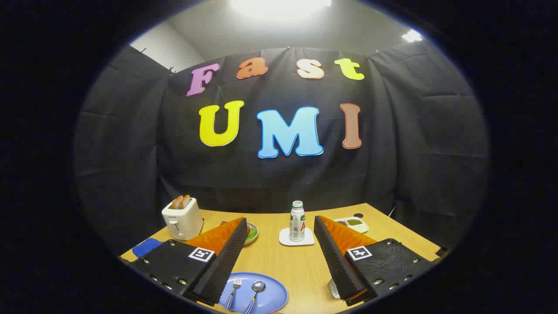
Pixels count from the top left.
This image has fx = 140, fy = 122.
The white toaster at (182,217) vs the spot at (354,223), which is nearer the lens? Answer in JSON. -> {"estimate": "white toaster"}
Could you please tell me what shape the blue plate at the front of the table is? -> The blue plate is round.
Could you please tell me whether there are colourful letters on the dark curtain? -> Yes, there are colourful letters on the dark curtain.
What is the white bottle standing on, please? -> The bottle is standing on a white coaster on the table.
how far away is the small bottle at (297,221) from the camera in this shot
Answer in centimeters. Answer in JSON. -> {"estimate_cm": 47.1}
